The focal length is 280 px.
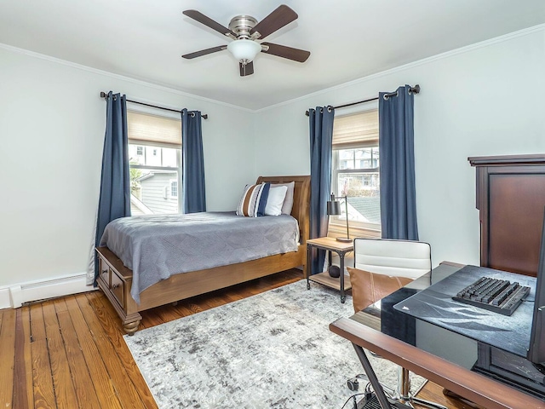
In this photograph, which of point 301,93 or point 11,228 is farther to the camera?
point 301,93

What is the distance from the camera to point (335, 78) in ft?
11.0

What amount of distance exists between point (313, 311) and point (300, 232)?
1.25 m

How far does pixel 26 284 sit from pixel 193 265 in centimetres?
178

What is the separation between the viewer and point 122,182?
326 cm

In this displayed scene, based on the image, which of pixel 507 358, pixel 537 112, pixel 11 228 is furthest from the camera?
pixel 11 228

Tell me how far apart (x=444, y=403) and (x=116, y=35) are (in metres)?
3.48

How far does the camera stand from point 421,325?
36.5 inches

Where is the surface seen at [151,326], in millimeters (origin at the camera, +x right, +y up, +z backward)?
(-1032, -1039, -2389)

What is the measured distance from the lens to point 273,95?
3.97 m

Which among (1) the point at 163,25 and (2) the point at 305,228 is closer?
(1) the point at 163,25

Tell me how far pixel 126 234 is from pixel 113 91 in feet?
6.24

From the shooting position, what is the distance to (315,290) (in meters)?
3.21

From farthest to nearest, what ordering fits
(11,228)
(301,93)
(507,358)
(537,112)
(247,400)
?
(301,93), (11,228), (537,112), (247,400), (507,358)

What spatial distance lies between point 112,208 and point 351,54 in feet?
9.96

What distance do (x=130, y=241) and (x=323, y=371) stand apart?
176 cm

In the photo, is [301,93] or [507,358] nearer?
[507,358]

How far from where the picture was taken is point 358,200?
3508 mm

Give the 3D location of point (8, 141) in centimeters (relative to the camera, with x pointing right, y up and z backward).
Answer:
(-255, 61, -272)

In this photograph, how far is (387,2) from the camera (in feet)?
6.39

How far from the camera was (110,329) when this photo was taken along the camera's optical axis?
2.33 m

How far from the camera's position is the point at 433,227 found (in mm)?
2818

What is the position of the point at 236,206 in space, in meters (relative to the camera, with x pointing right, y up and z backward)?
(-0.60, -0.04, -4.64)
